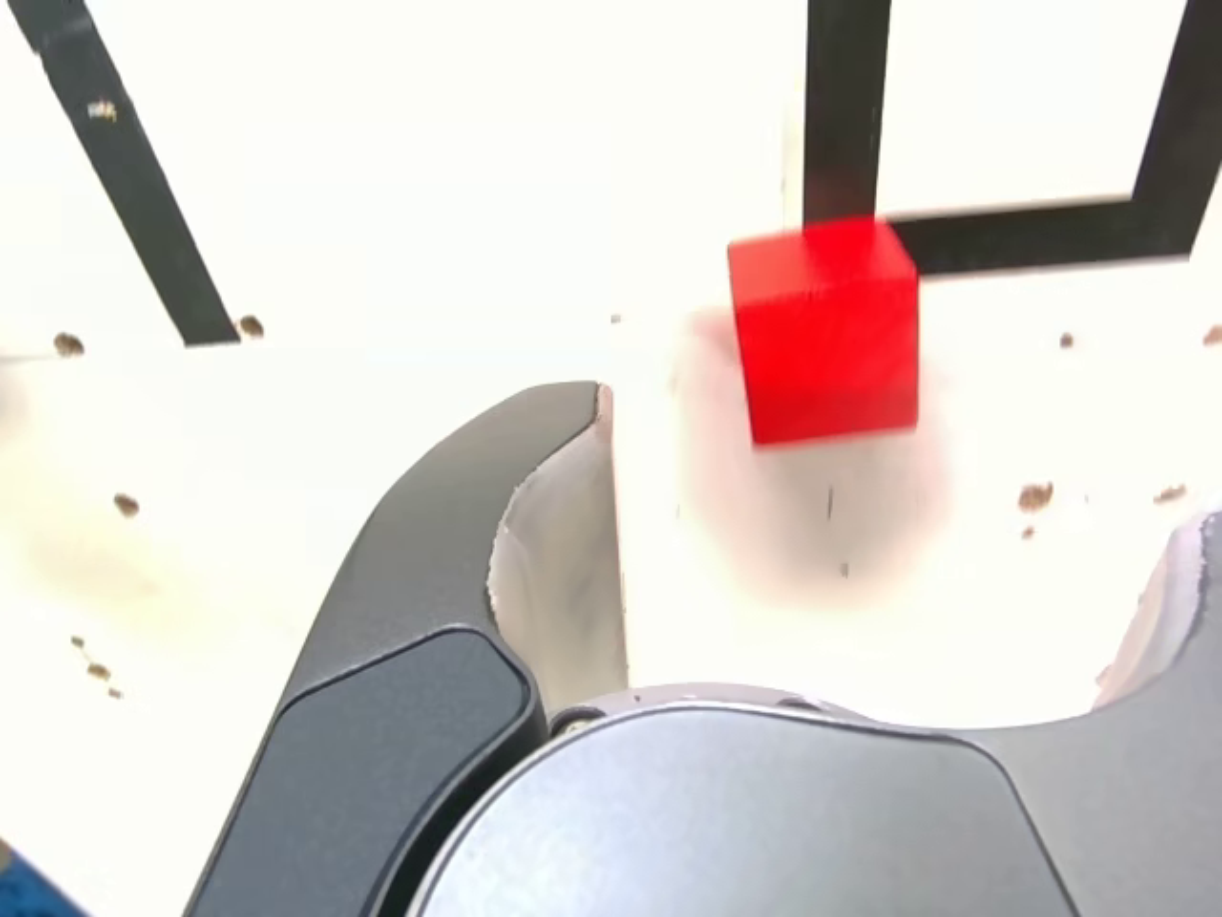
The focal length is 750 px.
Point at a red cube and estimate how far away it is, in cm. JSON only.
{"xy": [825, 295], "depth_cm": 16.2}
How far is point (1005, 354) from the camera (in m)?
0.21
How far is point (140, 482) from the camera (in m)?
0.27
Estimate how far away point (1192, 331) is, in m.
0.20
